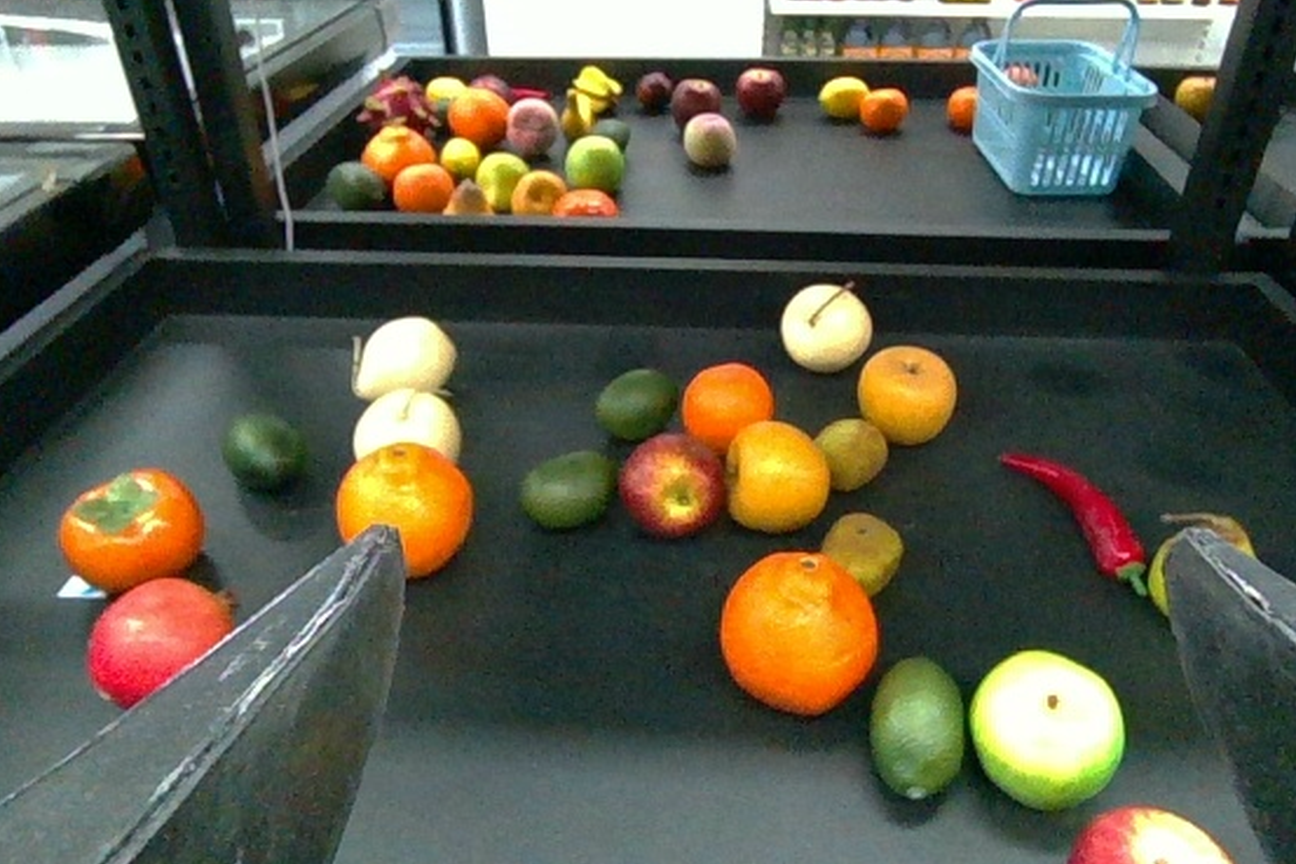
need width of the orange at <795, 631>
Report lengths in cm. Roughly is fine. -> ~10 centimeters
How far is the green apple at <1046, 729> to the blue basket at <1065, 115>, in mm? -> ~998 millimeters
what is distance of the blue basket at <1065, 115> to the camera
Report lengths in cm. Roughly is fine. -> ~130 centimeters
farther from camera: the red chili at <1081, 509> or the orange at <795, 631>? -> The red chili
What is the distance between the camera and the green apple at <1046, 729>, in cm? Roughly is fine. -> ~53 centimeters
